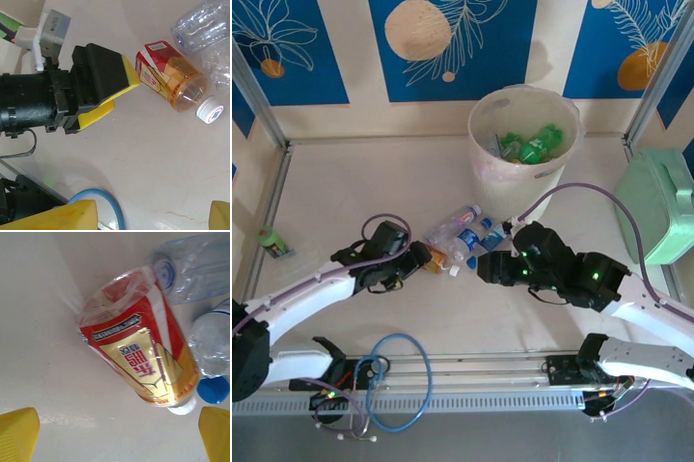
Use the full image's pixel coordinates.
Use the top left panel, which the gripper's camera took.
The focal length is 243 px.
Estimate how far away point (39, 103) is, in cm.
23.5
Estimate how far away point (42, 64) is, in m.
0.25
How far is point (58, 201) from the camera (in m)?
0.45
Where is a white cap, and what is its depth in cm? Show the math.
Location: (210, 109)
Endpoints: (200, 119), (218, 101)
Size in the image = sqrt((218 - 200)^2 + (119 - 101)^2) = 25 px
Actual size ≈ 3.0 cm
Depth = focal length * actual size / size in the image = 243 * 3.0 / 25 = 29.2 cm
